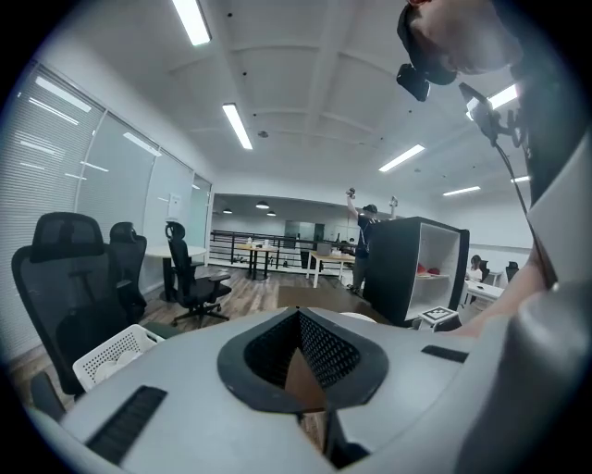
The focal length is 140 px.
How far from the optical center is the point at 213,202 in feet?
11.977

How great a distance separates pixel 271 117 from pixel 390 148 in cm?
308.9

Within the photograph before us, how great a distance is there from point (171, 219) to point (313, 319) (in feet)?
10.444

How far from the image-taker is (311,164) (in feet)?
12.004

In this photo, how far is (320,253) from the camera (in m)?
2.948

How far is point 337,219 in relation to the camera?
4.726m

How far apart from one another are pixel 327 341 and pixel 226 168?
14.929ft

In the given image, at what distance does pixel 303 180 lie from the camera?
3.737 meters

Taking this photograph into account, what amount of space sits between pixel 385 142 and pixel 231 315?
4.755 metres

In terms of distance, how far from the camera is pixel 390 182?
12.398ft

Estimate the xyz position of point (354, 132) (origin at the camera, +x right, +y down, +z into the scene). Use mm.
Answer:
(1436, -2584, 2773)

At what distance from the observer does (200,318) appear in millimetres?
1255

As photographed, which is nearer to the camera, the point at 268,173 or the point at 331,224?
the point at 268,173

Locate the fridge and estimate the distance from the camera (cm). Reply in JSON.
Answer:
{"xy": [412, 268], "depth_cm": 47.2}

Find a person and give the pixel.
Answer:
[364,237]

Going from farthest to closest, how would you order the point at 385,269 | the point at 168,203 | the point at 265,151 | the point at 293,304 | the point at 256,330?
the point at 265,151 > the point at 168,203 > the point at 293,304 > the point at 385,269 > the point at 256,330

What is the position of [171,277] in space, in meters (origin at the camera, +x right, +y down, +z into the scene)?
(-1.824, 0.566, 1.619)

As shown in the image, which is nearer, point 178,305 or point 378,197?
point 178,305

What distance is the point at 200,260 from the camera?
131.73 inches
